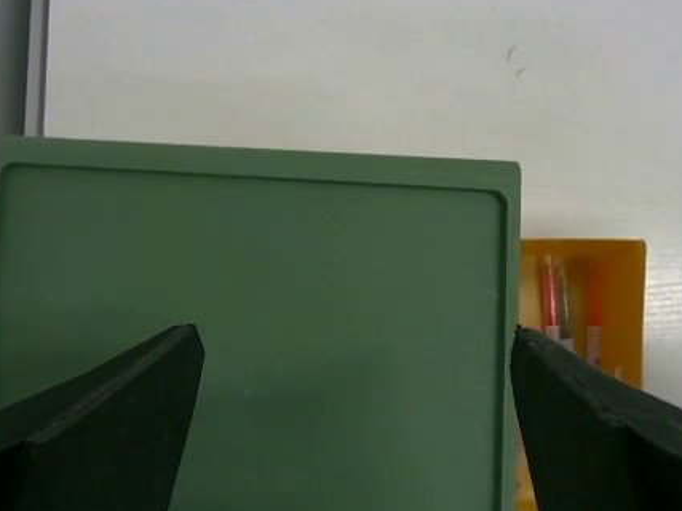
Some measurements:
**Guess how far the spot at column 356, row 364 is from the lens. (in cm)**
About 23.4 cm.

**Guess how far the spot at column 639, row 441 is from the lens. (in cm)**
About 7.6 cm.

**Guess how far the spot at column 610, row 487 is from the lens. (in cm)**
About 8.3 cm.

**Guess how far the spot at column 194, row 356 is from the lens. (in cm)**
About 14.9 cm.

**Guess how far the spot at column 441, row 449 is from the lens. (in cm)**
About 22.9 cm.

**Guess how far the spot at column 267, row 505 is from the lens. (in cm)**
About 22.8 cm.

